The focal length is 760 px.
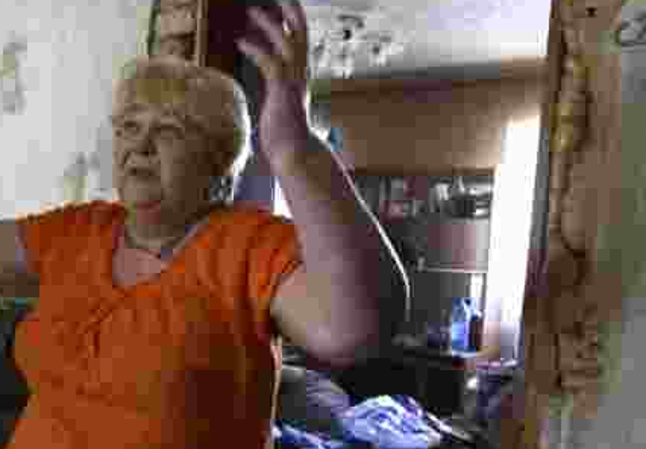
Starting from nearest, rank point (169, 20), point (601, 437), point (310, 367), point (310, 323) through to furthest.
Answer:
point (310, 323) < point (601, 437) < point (169, 20) < point (310, 367)

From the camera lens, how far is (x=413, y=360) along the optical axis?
4.51 metres

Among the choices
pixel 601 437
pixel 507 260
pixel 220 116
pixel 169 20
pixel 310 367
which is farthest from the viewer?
pixel 507 260

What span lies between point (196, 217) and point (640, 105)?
639 millimetres

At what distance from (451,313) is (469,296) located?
142 mm

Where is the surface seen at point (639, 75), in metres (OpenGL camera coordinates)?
(0.42, 0.20, -1.19)

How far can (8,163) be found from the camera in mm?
2035

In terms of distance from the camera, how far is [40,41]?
1.97 meters

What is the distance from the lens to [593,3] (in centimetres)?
122

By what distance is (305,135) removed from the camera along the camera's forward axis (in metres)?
0.80

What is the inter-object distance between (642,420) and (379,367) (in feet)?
11.2

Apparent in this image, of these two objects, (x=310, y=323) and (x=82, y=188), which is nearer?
(x=310, y=323)

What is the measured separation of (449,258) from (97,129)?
3.28 metres

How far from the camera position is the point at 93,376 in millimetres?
880

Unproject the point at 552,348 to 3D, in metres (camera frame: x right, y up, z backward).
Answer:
(0.33, -0.19, -1.23)

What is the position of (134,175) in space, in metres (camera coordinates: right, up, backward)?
(-0.24, 0.06, -0.94)

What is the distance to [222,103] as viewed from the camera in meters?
0.98

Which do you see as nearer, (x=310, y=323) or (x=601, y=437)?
(x=310, y=323)

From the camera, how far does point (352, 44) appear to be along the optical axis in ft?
11.8

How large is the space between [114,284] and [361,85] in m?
4.23

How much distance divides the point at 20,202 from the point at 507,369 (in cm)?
299

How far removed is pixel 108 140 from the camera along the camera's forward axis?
1.83 meters

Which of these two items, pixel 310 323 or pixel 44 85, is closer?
pixel 310 323
